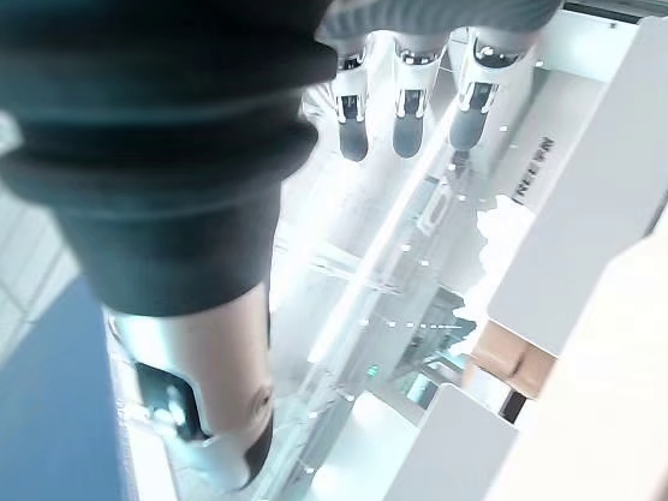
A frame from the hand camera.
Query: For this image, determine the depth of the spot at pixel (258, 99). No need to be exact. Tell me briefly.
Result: About 5 cm from the camera.
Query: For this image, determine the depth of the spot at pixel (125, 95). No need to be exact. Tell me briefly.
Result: About 4 cm from the camera.
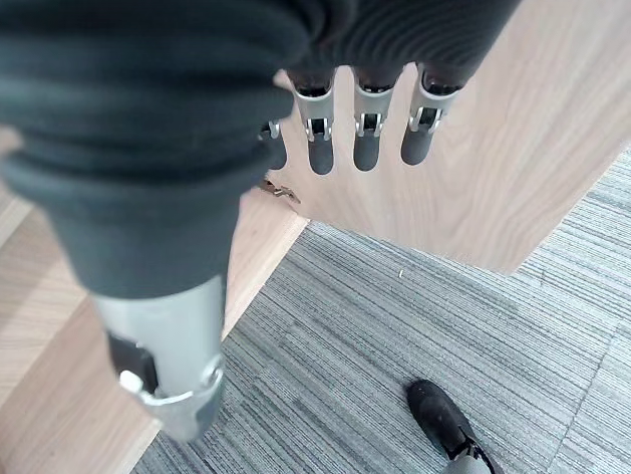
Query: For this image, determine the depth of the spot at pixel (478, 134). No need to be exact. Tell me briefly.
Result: About 28 cm from the camera.
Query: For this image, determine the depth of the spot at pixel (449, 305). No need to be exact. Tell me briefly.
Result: About 58 cm from the camera.
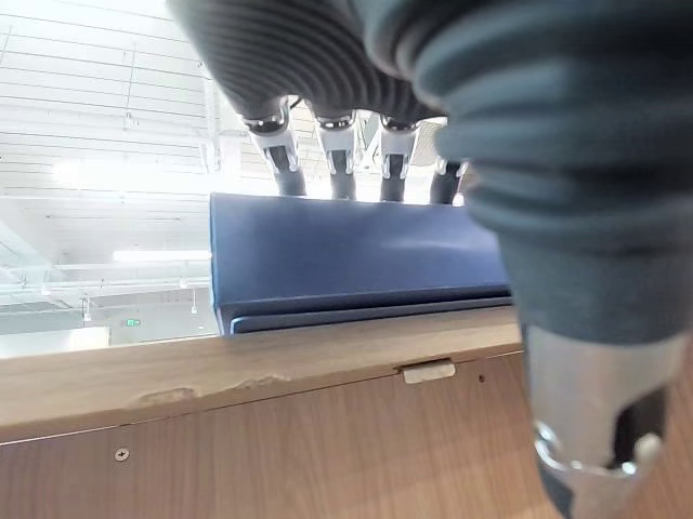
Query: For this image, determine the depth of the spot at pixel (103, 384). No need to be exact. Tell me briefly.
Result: About 8 cm from the camera.
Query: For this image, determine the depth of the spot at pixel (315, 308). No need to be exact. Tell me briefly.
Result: About 11 cm from the camera.
